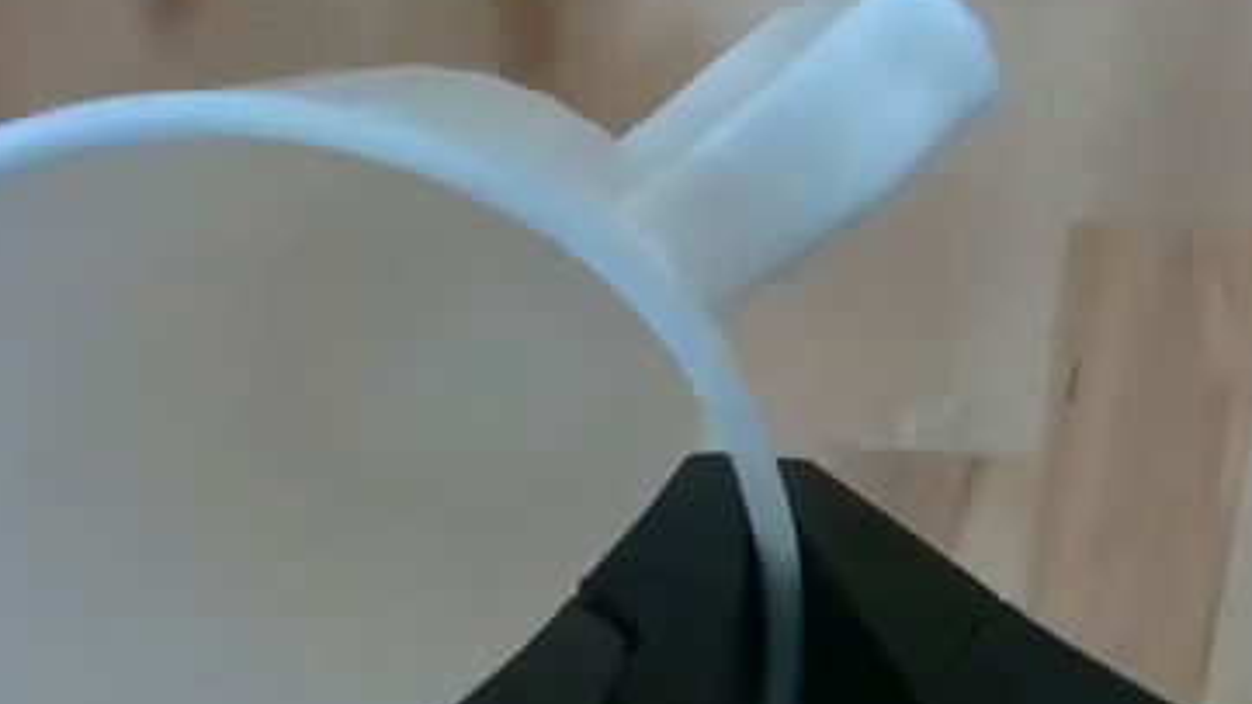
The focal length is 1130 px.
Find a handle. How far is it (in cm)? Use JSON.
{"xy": [841, 91], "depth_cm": 9.2}
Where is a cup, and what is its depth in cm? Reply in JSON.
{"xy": [216, 397], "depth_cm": 12.6}
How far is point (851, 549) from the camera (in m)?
0.083
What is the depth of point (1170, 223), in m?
0.219
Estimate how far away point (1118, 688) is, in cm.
6.3
